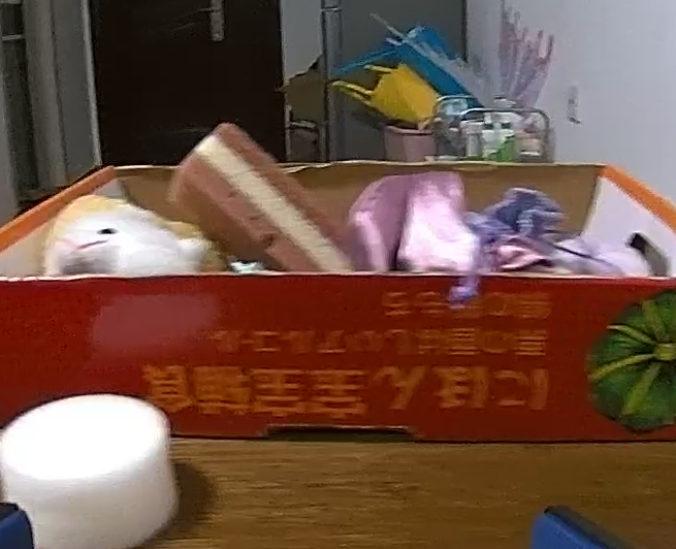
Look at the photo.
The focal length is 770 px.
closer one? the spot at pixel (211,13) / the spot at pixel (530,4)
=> The nearer one is the spot at pixel (530,4).
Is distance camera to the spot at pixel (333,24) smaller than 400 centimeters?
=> yes
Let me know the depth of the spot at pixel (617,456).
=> Estimated at 28.0 centimeters.
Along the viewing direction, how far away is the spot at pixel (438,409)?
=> Around 28.8 centimeters.
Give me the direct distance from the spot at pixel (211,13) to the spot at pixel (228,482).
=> Best guess: 465.3 centimeters.
